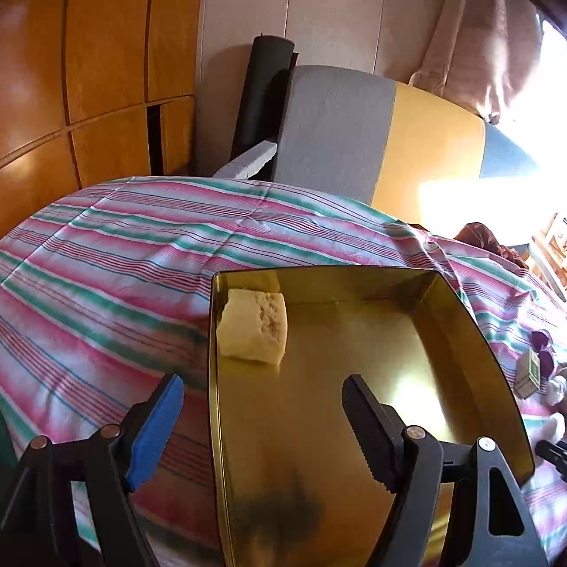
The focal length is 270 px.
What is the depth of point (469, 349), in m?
0.230
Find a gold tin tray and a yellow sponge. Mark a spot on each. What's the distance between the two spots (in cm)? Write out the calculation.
Gold tin tray: at (481, 348), depth ≈ 21.2 cm
Yellow sponge: at (254, 327), depth ≈ 23.1 cm
Difference across the image ≈ 24.1 cm
Depth difference = 23.1 - 21.2 = 1.9 cm
Straight-line distance = sqrt(difference across the image^2 + depth difference^2) = sqrt(24.1^2 + 1.9^2) = 24.2 cm
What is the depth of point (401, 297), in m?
0.307
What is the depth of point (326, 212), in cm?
44.1
